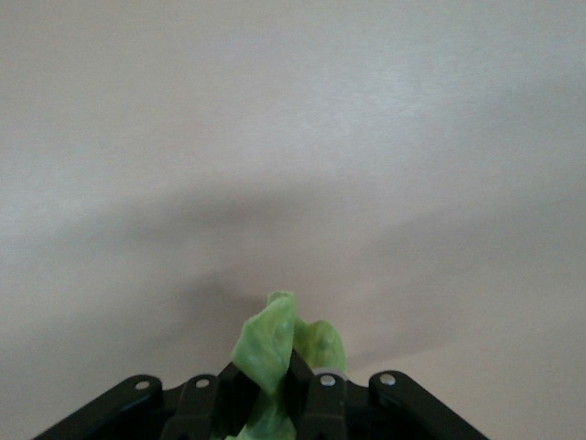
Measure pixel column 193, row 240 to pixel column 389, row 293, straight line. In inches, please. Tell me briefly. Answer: The distance is about 5.9 inches.
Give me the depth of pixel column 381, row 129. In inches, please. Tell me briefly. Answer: 9.5 inches from the camera.
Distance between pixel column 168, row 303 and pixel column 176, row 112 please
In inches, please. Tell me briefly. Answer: 5.5 inches
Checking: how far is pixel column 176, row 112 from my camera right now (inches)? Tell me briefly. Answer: 9.5 inches.
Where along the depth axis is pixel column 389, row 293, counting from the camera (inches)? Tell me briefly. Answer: Its depth is about 10.4 inches.
